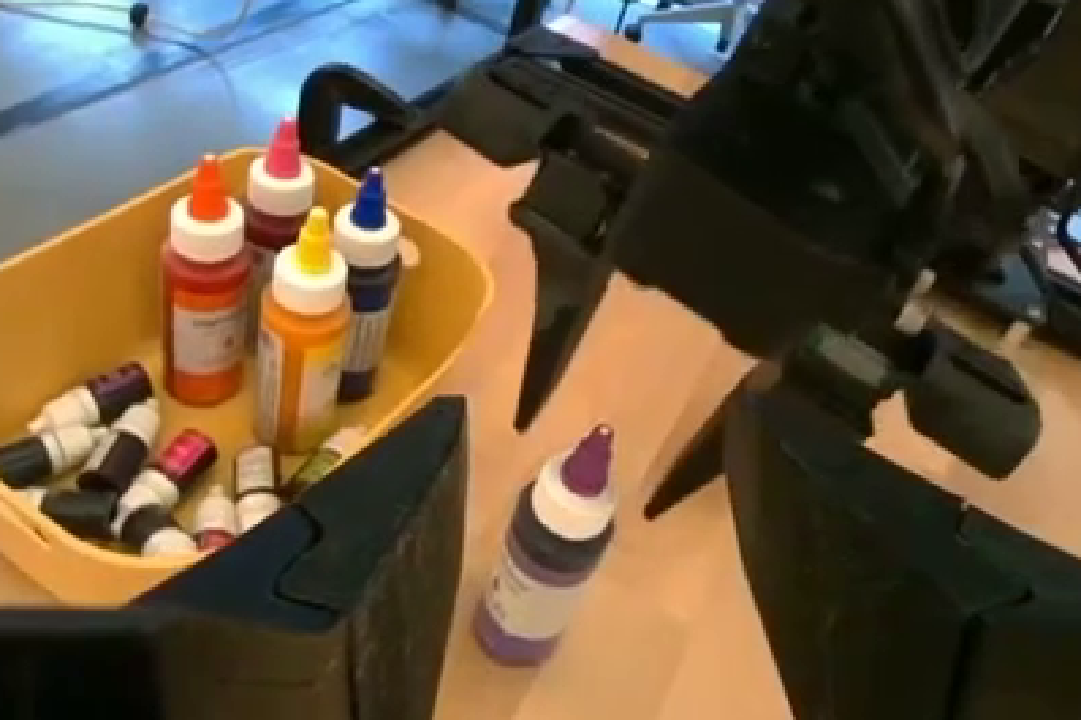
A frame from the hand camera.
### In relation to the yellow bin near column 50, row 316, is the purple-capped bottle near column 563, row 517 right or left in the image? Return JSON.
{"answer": "right"}

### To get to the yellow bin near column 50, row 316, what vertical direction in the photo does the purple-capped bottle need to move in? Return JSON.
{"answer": "up"}

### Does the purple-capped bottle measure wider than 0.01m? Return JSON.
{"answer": true}

